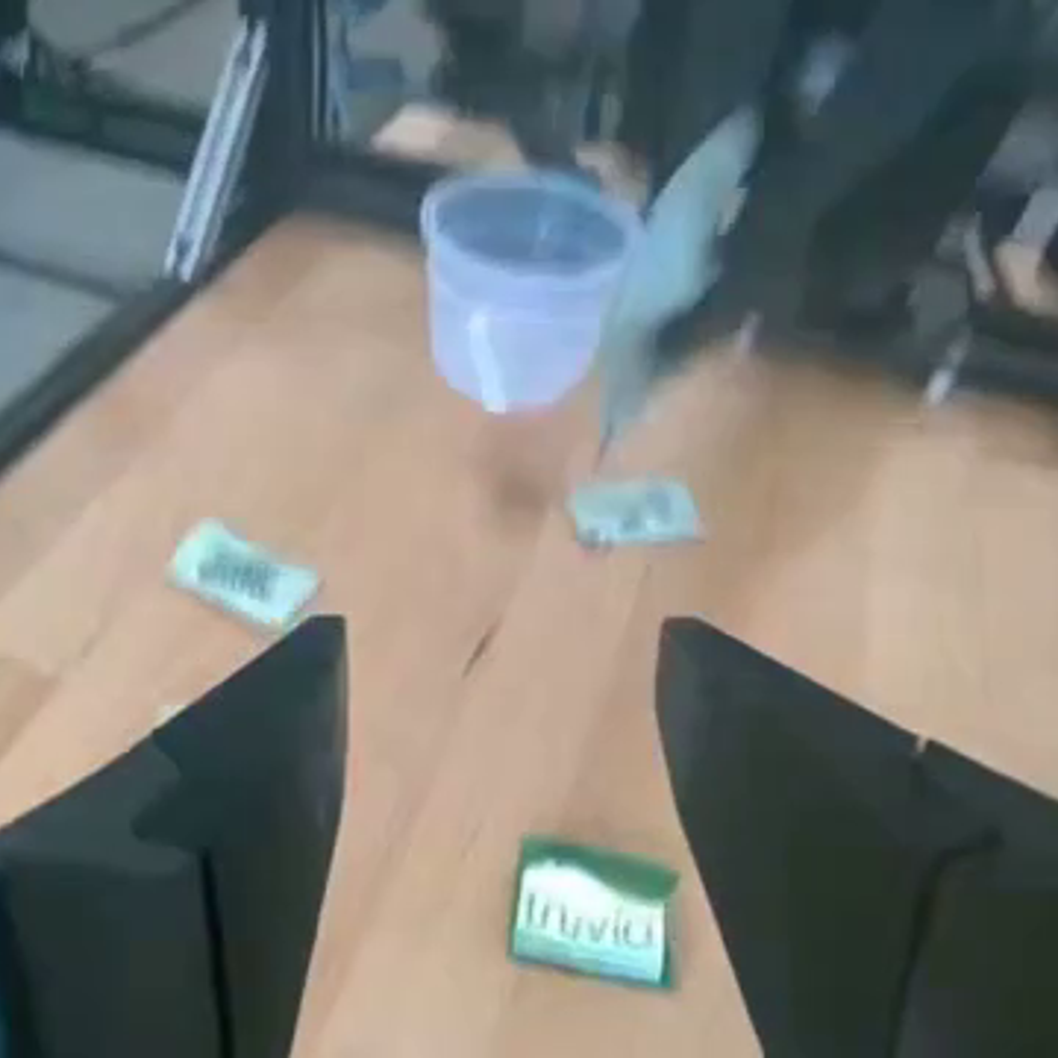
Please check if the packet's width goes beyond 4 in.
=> no
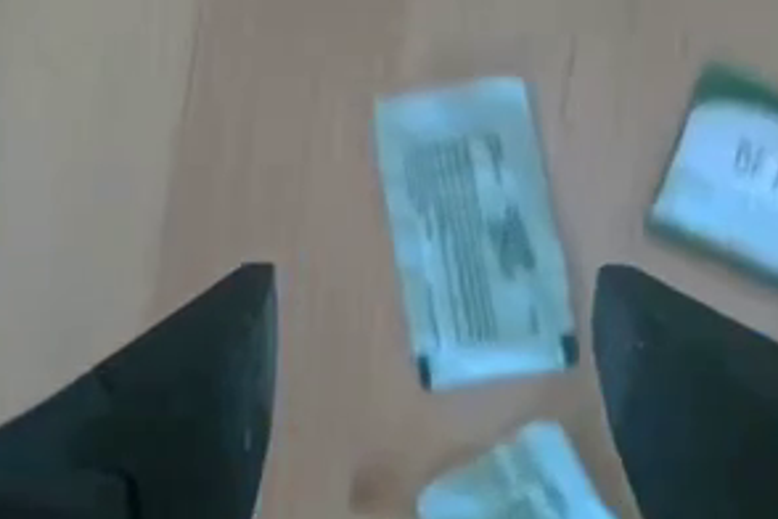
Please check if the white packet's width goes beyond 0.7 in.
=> yes
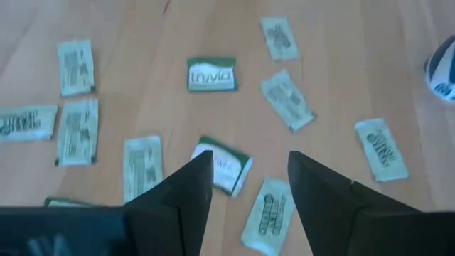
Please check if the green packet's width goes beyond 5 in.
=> no
